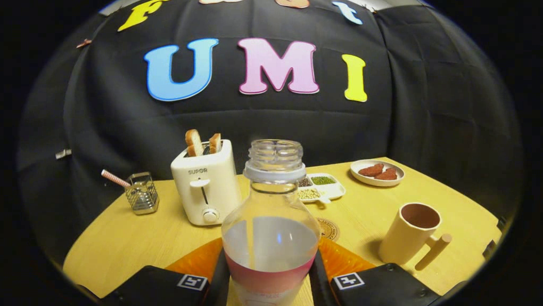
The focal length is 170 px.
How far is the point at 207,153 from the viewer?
367 millimetres

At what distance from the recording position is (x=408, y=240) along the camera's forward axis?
6.19 inches

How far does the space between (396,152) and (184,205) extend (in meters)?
1.20

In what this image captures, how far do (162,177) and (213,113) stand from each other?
0.35m

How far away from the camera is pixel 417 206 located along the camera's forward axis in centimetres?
20.8

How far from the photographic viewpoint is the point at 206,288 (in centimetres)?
5.6

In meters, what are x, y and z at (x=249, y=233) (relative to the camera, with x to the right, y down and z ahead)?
(-0.012, 0.051, 0.086)

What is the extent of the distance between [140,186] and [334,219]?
45.4 centimetres

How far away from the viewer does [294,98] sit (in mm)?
687

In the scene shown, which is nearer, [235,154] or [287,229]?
[287,229]

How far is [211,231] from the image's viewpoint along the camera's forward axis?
302 millimetres

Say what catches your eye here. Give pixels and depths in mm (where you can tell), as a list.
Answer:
- tabletop (118, 241)
- toaster (206, 183): 279 mm
- uncapped juice bottle (271, 232): 84 mm
- coaster (329, 228): 301 mm
- mug (410, 233): 157 mm

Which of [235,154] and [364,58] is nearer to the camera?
[235,154]

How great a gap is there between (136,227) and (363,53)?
1302 millimetres

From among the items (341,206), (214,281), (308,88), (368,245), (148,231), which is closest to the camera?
(214,281)

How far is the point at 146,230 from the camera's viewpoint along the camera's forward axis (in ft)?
0.91

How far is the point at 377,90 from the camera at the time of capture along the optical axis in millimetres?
830

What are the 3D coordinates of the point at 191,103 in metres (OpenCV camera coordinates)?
(-0.294, -0.212, 0.574)
